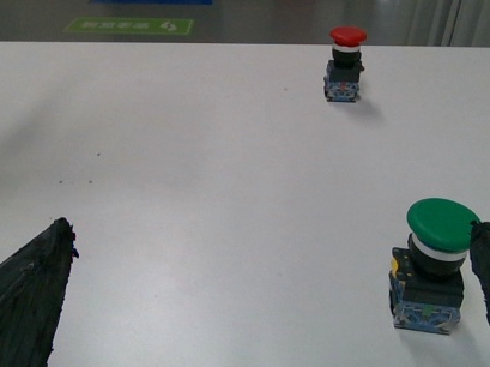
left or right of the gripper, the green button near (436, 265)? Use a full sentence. The side of the gripper that the green button near (436, 265) is on is the right.
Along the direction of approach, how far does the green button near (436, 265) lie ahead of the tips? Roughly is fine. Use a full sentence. Along the gripper's pointing direction, the green button near (436, 265) lies ahead of the fingertips by 10 cm.
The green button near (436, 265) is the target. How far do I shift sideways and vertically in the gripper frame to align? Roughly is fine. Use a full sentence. The alignment correction needed for the green button near (436, 265) in the tool frame is 10 cm right and 11 cm down.
